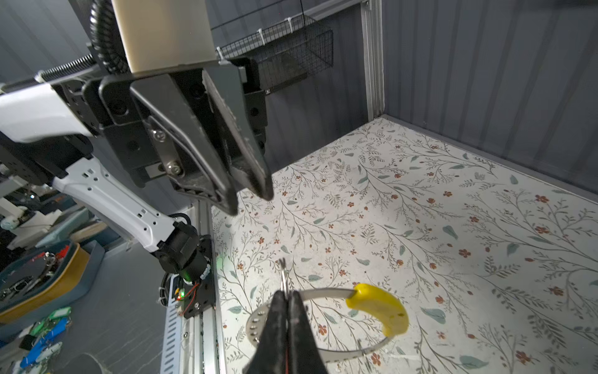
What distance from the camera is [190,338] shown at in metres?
0.423

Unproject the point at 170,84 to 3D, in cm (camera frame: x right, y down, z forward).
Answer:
(-6.0, -4.7, 10.7)

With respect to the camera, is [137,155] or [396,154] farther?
[396,154]

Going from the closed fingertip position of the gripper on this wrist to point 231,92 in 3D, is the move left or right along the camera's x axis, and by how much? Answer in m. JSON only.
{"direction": "left", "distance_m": 0.029}

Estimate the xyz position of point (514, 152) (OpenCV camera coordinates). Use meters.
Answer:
(0.538, -0.065, 0.496)

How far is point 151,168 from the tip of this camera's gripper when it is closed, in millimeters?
119

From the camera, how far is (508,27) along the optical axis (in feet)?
1.356

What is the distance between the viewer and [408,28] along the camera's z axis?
1.982ft

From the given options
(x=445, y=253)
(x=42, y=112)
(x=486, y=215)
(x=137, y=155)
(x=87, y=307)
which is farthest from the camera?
(x=87, y=307)

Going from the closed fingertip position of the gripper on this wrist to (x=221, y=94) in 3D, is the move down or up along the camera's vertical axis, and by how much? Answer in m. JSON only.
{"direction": "up", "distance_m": 0.094}

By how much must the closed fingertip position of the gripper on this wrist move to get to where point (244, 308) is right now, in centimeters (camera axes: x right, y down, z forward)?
(-8.9, 19.4, 33.9)

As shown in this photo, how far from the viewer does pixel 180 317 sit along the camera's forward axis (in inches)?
18.13

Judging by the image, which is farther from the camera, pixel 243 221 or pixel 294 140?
pixel 294 140

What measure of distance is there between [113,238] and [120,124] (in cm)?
86.1

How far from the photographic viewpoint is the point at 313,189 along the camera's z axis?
631 mm

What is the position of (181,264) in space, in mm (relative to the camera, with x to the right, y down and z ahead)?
(-227, 164, 446)

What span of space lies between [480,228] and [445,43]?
0.432 meters

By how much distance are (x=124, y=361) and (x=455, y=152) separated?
0.896 meters

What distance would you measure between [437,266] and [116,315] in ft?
2.398

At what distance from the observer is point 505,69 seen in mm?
445

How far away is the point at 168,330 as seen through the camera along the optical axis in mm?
448

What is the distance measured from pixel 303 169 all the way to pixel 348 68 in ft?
1.241

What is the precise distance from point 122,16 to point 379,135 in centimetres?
73.7

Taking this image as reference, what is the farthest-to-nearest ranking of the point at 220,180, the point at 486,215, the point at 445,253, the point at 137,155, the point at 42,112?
1. the point at 486,215
2. the point at 445,253
3. the point at 42,112
4. the point at 137,155
5. the point at 220,180

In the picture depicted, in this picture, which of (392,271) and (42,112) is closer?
(42,112)

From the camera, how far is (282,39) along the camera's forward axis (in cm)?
61.3

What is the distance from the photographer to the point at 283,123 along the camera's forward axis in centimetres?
75.7
